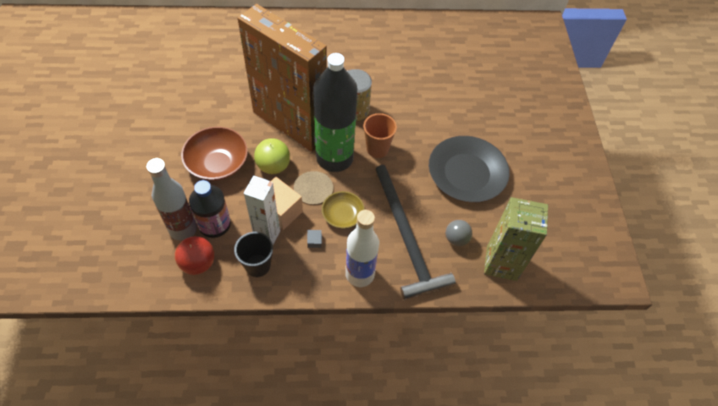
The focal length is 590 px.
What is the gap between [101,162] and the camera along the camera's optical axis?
1344 mm

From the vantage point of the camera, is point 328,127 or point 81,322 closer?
point 328,127

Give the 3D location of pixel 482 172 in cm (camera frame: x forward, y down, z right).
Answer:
(137.0, -7.2, 28.6)

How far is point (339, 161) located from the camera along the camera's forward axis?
1.324 meters

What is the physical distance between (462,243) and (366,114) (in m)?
0.410

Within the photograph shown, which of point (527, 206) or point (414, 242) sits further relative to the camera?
point (414, 242)

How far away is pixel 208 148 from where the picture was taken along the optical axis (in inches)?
53.92

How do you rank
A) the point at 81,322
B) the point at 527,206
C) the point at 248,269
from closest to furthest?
the point at 527,206 < the point at 248,269 < the point at 81,322

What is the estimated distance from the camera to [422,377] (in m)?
1.764

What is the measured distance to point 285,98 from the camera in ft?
4.234

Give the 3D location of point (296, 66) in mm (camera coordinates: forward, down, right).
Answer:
(1175, -272, -124)

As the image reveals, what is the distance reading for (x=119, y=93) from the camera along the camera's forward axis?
4.775ft

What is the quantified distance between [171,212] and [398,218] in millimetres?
467

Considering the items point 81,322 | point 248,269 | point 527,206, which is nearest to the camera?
point 527,206

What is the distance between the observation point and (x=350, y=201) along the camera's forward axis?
1.308 metres

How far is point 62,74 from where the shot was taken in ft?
4.859

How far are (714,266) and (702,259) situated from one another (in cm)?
4.2

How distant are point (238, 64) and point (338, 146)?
432 millimetres

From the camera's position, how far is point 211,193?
116.5cm

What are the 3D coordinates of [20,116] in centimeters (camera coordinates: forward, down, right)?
(140.5, -20.6, -80.4)

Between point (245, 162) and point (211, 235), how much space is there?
204mm

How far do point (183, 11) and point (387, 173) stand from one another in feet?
2.523

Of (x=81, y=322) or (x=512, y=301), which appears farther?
(x=81, y=322)
